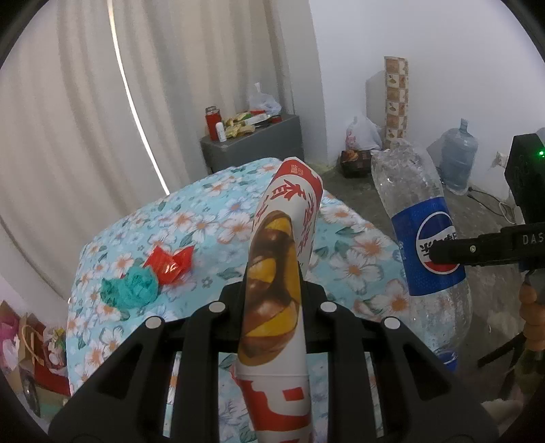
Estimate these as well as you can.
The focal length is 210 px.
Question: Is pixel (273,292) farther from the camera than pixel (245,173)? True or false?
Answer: False

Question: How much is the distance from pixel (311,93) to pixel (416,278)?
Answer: 1316 millimeters

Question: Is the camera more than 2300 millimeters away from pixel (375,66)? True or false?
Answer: False

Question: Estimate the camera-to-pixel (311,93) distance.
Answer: 1153 millimeters

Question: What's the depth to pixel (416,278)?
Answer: 144 millimeters

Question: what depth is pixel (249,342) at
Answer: 57 millimeters

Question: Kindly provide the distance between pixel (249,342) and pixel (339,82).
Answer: 1478 millimeters

